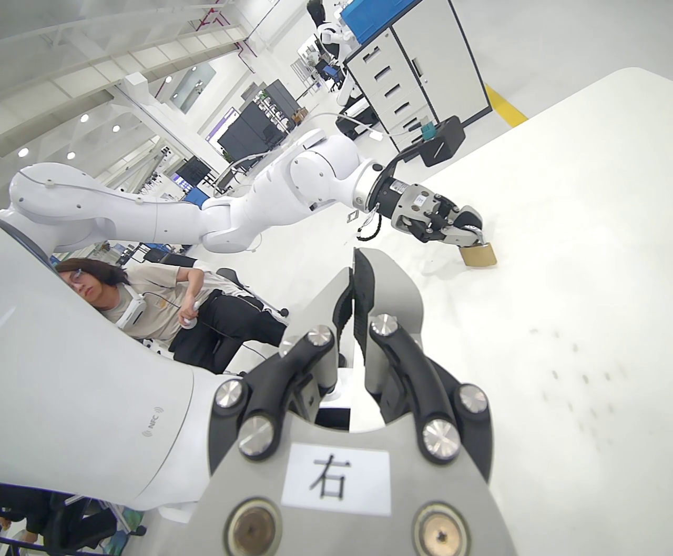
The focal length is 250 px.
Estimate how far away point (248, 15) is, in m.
4.909
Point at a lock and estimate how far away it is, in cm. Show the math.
Location: (479, 255)
Edges: (460, 252), (487, 242)
Span in pixels = √((487 − 460)² + (252 − 242)²) = 29 px
Real span ≈ 3.8 cm
Distance = focal length × real span / span in pixels = 250 × 3.8 / 29 = 32.8 cm
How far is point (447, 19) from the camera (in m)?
1.421
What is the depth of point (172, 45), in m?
4.434
